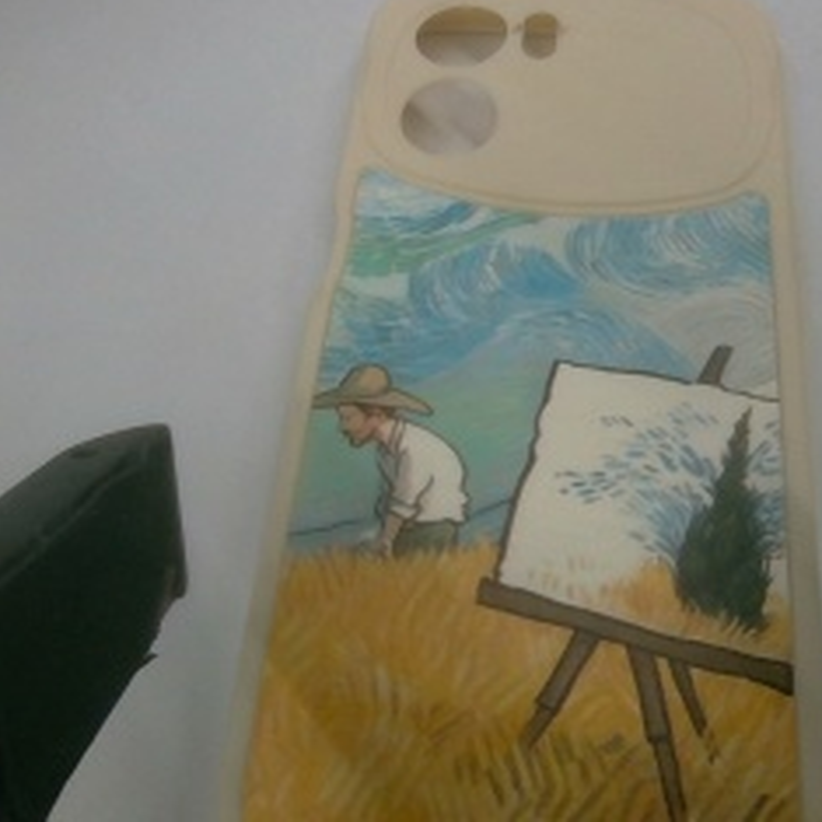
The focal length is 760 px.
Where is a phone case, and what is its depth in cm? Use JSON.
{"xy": [533, 634], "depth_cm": 10.6}
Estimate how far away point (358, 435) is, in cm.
12.0
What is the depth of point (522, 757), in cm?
10.0
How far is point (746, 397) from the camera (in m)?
0.119
